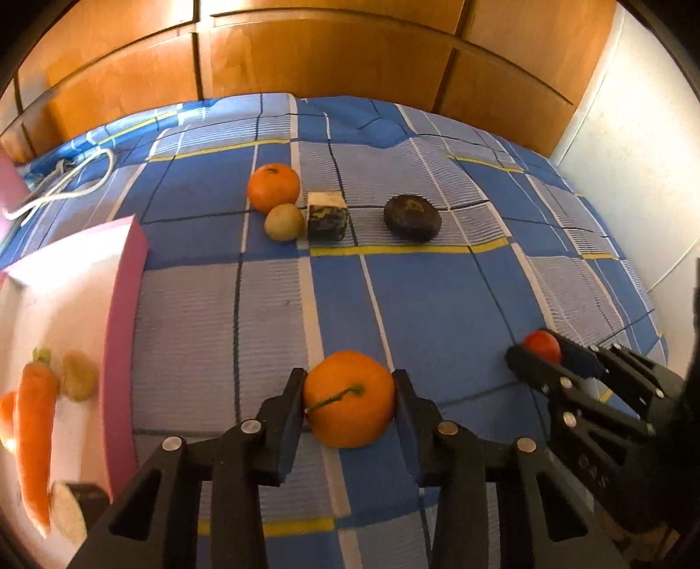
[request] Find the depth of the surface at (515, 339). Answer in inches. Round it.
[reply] 6 in
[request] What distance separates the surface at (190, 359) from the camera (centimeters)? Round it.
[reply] 12 cm
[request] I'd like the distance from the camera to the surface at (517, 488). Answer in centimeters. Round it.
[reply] 5 cm
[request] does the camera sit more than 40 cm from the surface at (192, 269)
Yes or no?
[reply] no
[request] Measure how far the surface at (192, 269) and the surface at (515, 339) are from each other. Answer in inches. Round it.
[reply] 9 in
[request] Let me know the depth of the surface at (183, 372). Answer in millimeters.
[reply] 118 mm
